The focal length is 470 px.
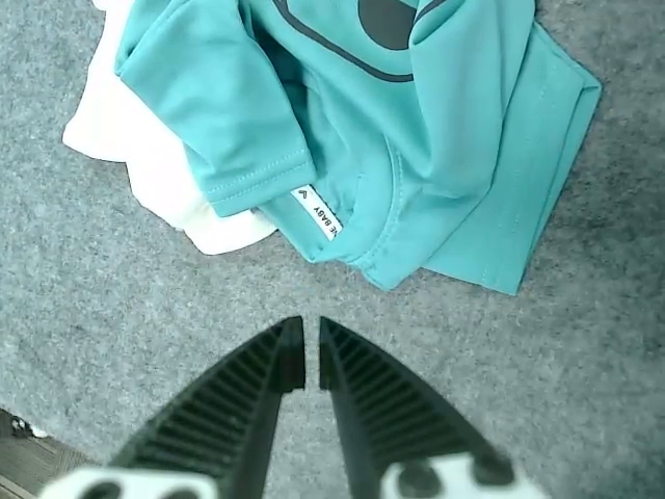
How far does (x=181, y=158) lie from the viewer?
9.39 inches

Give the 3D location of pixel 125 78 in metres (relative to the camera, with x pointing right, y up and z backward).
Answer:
(-0.093, 0.078, -0.213)

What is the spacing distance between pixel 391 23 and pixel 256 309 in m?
0.165

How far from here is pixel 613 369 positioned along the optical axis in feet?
0.758

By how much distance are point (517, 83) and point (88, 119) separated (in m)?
0.233

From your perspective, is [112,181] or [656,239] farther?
[112,181]

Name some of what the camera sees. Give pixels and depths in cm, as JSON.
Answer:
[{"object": "teal shirt", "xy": [417, 124], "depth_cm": 21.5}]

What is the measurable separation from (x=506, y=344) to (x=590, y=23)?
16.0 centimetres

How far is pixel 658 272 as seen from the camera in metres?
0.226

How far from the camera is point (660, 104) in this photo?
21.9cm

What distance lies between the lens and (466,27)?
199 millimetres

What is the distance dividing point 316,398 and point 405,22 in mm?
199

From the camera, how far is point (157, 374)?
28.9cm

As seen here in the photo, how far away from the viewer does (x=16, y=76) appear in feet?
0.985

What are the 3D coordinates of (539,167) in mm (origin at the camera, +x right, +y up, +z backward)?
(102, 41, -230)

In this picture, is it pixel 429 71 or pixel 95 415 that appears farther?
pixel 95 415

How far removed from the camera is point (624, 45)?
0.721 ft

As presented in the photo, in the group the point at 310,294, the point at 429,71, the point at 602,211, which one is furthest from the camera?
the point at 310,294
